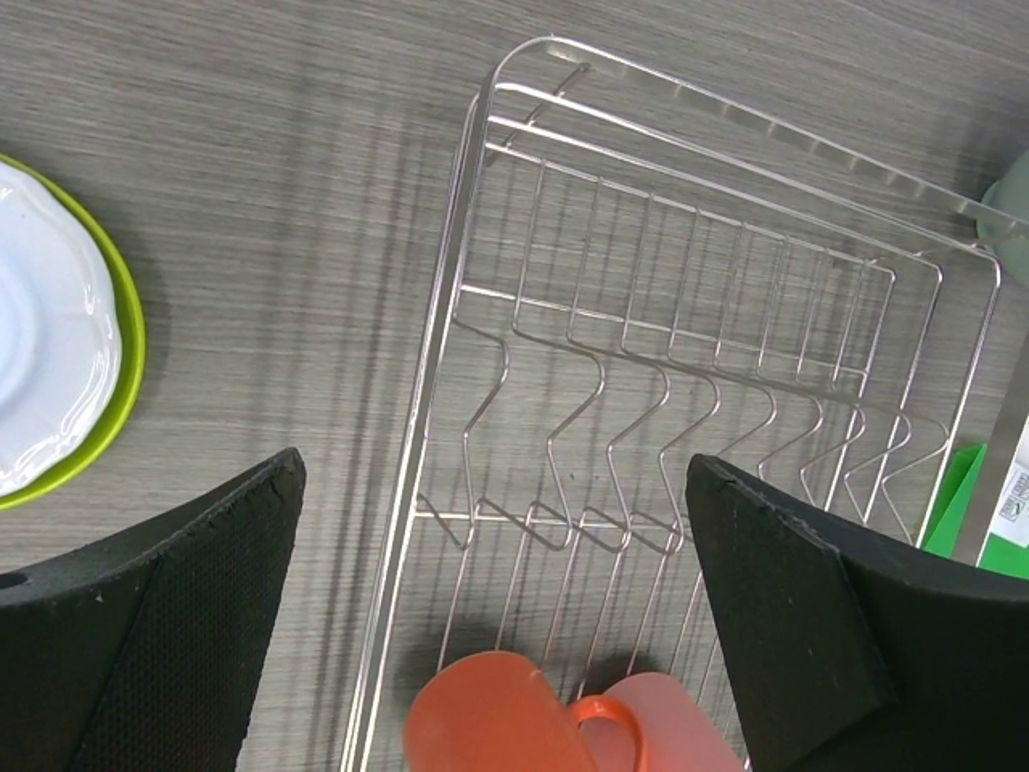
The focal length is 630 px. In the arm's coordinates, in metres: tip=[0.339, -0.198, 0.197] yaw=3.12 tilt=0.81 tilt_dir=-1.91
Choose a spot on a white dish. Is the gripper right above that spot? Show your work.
White dish: pixel (58, 322)
Where the gripper would land: (393, 384)
Gap right in the picture ≈ -0.137 m
Gap up in the picture ≈ 0.032 m
Picture right, in the arm's axes = (cos(yaw), sin(yaw)) = (cos(3.12), sin(3.12)) = (-1.000, 0.022)
Picture up, in the arm's axes = (-sin(yaw), cos(yaw)) = (-0.022, -1.000)
Move = gap right × picture right + gap up × picture up = -0.137 × (-1.000, 0.022) + 0.032 × (-0.022, -1.000) = (0.136, -0.035) m
Goal = tip + move = (0.339, -0.198) + (0.136, -0.035) = (0.475, -0.233) m
Distance to move = √(0.136² + (-0.035)²) = 0.140 m
Lined up (within 0.02 m)? 0.140 ≥ 0.02, so no
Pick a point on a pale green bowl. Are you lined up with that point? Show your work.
Pale green bowl: pixel (126, 298)
Where the gripper would land: (393, 384)
Gap right in the picture ≈ -0.113 m
Gap up in the picture ≈ 0.042 m
Picture right, in the arm's axes = (cos(yaw), sin(yaw)) = (cos(3.12), sin(3.12)) = (-1.000, 0.022)
Picture up, in the arm's axes = (-sin(yaw), cos(yaw)) = (-0.022, -1.000)
Move = gap right × picture right + gap up × picture up = -0.113 × (-1.000, 0.022) + 0.042 × (-0.022, -1.000) = (0.112, -0.044) m
Goal = tip + move = (0.339, -0.198) + (0.112, -0.044) = (0.451, -0.242) m
Distance to move = √(0.112² + (-0.044)²) = 0.120 m
Lined up (within 0.02 m)? 0.120 ≥ 0.02, so no
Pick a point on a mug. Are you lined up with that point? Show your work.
Mug: pixel (491, 714)
Where the gripper would land: (393, 384)
Gap right in the picture ≈ 0.032 m
Gap up in the picture ≈ -0.147 m
Picture right, in the arm's axes = (cos(yaw), sin(yaw)) = (cos(3.12), sin(3.12)) = (-1.000, 0.022)
Picture up, in the arm's axes = (-sin(yaw), cos(yaw)) = (-0.022, -1.000)
Move = gap right × picture right + gap up × picture up = 0.032 × (-1.000, 0.022) + (-0.147) × (-0.022, -1.000) = (-0.029, 0.148) m
Goal = tip + move = (0.339, -0.198) + (-0.029, 0.148) = (0.310, -0.050) m
Distance to move = √((-0.029)² + 0.148²) = 0.151 m
Lined up (within 0.02 m)? 0.151 ≥ 0.02, so no
